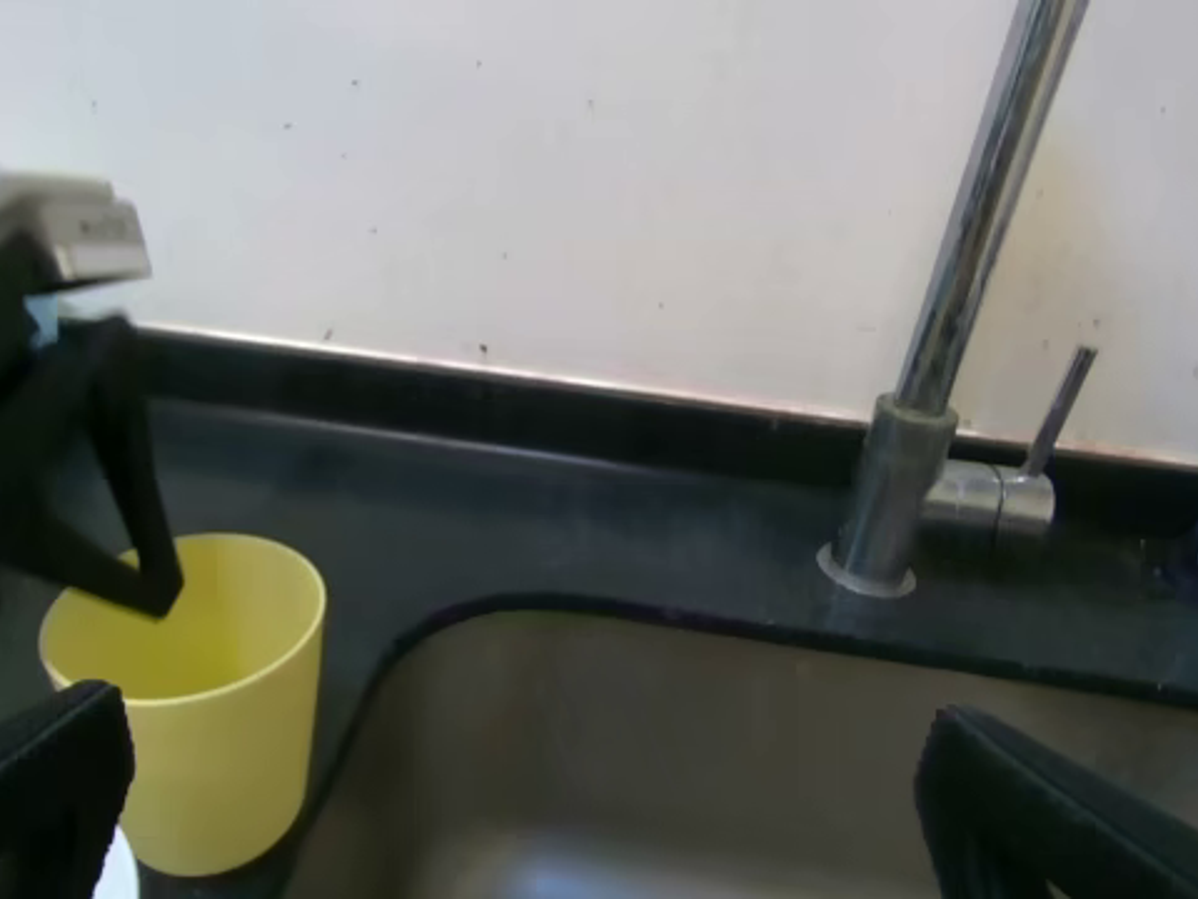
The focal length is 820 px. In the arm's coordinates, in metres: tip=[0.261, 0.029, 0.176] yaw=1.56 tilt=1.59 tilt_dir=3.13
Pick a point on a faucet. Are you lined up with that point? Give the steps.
Faucet: pixel (964, 325)
Where the gripper would land, going straight down: below the picture
Offset right in the picture ~ 0.181 m
Offset up in the picture ~ 0.266 m
Picture right, in the arm's axes = (cos(yaw), sin(yaw)) = (cos(1.56), sin(1.56)) = (0.011, 1.000)
Picture up, in the arm's axes = (-sin(yaw), cos(yaw)) = (-1.000, 0.011)
Move = offset right * picture right + offset up * picture up = 0.181 * (0.011, 1.000) + 0.266 * (-1.000, 0.011) = (-0.264, 0.184) m
Goal = tip + move = (0.261, 0.029) + (-0.264, 0.184) = (-0.003, 0.213) m
Distance to move = sqrt((-0.264)**2 + 0.184**2) = 0.322 m
Lined up (within 0.02 m)? 0.322 >= 0.02, so no
